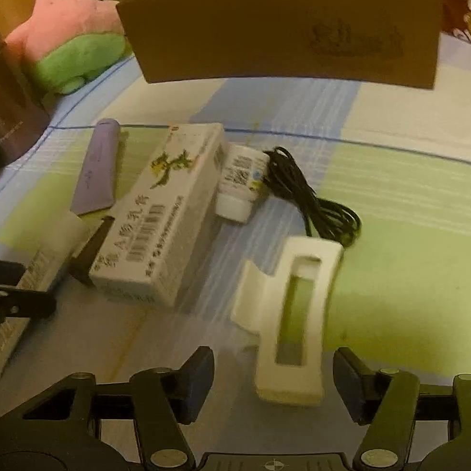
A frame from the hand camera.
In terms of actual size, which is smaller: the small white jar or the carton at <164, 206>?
The small white jar

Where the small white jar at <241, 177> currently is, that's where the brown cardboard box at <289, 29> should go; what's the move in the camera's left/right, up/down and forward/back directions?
Left 3.6 cm, down 17.6 cm, back 7.1 cm

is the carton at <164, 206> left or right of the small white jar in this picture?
Left

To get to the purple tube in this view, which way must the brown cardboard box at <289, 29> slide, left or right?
Left

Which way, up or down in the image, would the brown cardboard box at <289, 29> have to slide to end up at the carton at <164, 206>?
Down

